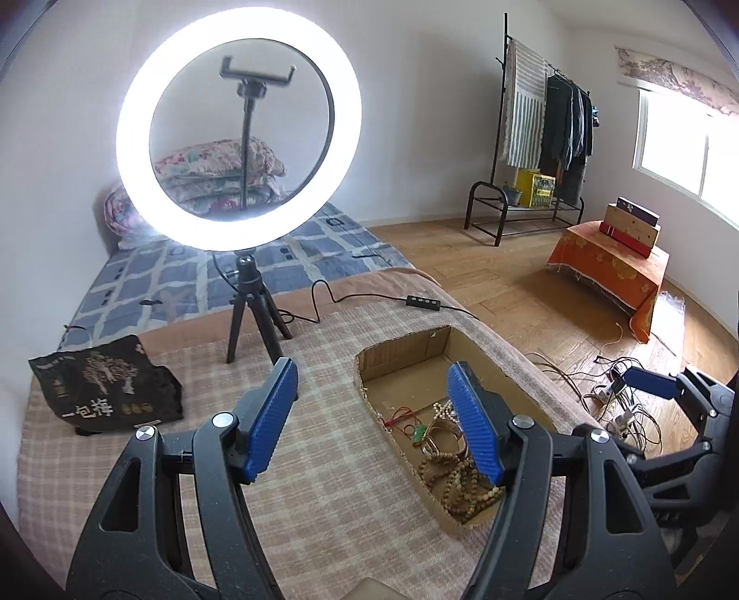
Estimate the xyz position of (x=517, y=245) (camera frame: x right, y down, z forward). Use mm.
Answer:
(1025, -317, 1779)

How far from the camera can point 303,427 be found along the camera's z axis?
32.9 cm

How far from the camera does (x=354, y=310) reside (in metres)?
0.543

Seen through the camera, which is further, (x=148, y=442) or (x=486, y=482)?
(x=486, y=482)

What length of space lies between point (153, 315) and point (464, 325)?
66.0cm

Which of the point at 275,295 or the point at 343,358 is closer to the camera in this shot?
the point at 343,358

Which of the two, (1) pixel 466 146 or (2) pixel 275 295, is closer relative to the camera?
(2) pixel 275 295

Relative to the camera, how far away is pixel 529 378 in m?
0.399

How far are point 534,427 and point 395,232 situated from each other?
179.0cm

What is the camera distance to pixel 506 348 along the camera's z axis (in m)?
0.475

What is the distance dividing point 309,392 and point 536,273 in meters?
1.525

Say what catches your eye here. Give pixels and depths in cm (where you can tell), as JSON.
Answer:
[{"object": "box", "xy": [407, 351], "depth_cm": 40.6}, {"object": "black printed bag", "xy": [106, 393]}]

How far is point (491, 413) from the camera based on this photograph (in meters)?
0.079

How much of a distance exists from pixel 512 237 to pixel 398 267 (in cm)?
160.4

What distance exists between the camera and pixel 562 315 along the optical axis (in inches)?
43.57

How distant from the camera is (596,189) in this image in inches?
81.50

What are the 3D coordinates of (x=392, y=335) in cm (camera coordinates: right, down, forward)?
(3.8, 7.7, 49.1)

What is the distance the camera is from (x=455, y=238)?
1799mm
